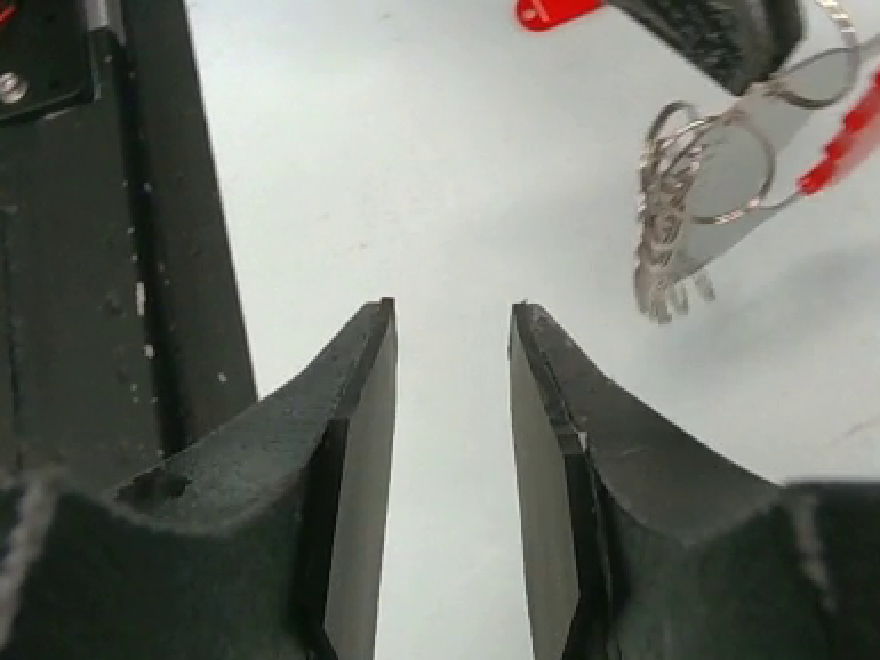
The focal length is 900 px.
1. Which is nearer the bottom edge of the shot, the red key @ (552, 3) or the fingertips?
the fingertips
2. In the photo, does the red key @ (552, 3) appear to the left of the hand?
no
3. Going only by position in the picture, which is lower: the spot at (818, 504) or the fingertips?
the spot at (818, 504)
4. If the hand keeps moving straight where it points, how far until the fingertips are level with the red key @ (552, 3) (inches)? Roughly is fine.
10 inches
